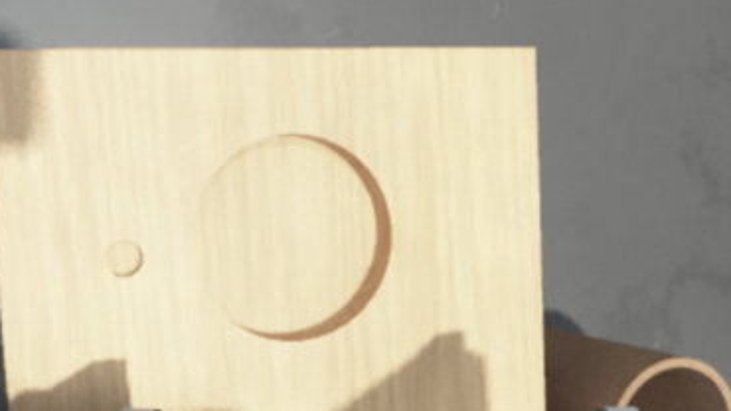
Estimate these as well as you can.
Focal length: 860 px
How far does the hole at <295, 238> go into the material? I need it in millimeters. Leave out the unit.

11

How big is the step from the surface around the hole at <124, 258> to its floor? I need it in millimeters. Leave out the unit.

5

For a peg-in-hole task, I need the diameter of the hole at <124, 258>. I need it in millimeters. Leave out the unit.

9

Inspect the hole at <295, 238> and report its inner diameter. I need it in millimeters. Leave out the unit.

53

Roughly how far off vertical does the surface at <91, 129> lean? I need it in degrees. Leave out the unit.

90

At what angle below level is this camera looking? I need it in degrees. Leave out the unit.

69

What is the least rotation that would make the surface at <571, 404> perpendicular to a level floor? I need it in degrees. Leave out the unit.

2

